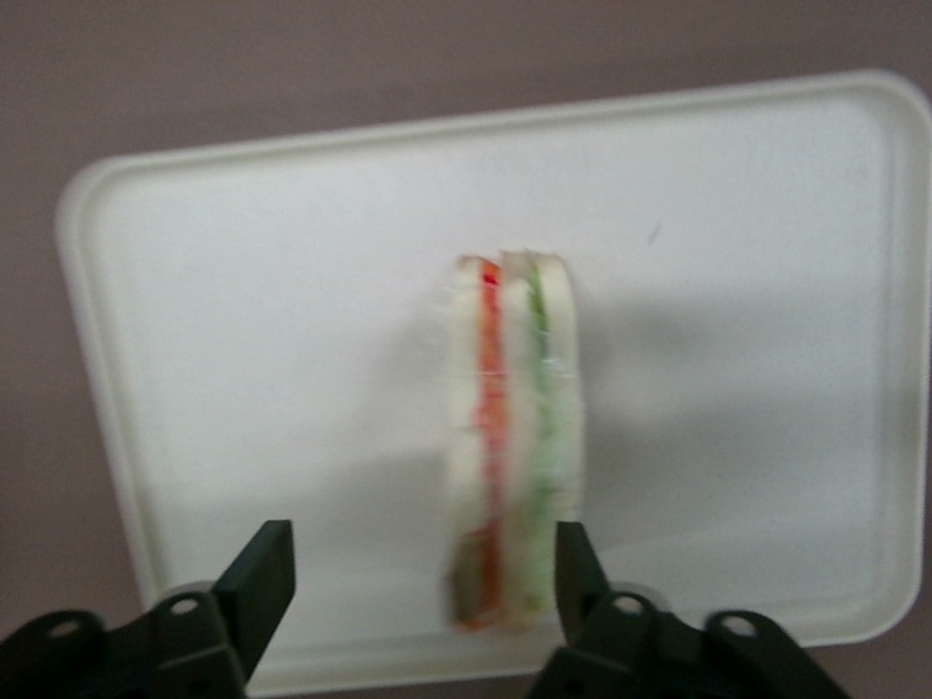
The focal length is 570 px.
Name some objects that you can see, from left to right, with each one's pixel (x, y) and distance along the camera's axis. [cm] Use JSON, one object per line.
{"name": "white plastic tray", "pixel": [261, 324], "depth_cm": 25.1}
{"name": "wrapped sandwich", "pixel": [516, 449], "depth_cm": 20.5}

